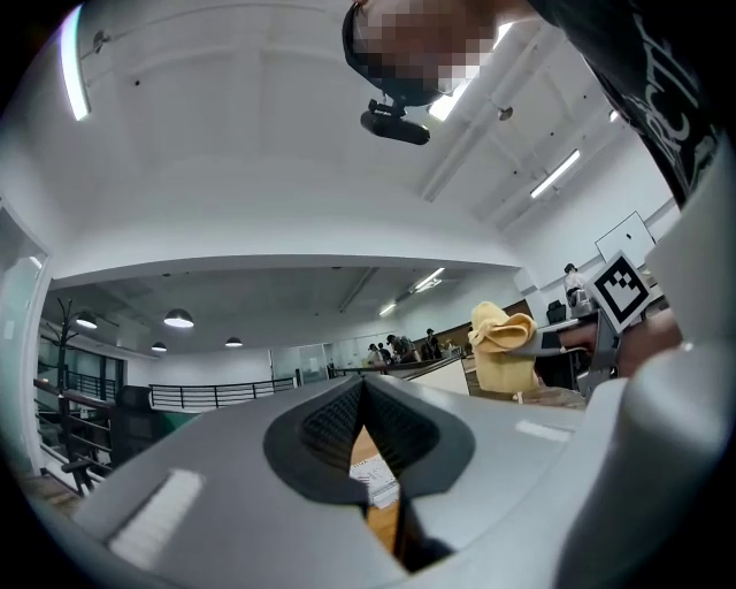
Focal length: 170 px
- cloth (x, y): 501,344
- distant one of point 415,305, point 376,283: Point 415,305.
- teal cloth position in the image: Not in this picture.
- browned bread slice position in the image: No browned bread slice in view.
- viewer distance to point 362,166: 2.34 m.
